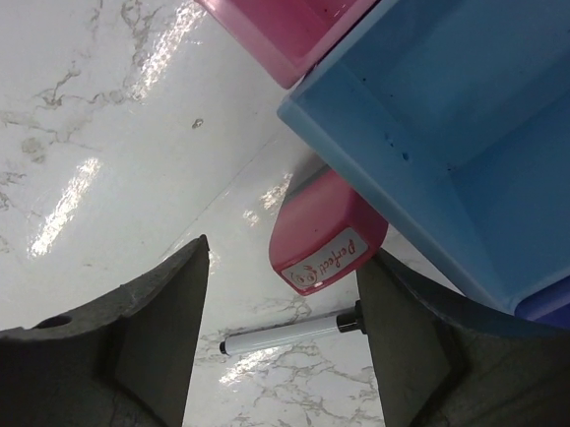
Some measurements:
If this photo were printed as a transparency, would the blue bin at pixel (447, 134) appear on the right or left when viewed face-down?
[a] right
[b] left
[b]
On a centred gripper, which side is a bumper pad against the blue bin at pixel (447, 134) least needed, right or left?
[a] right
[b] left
[b]
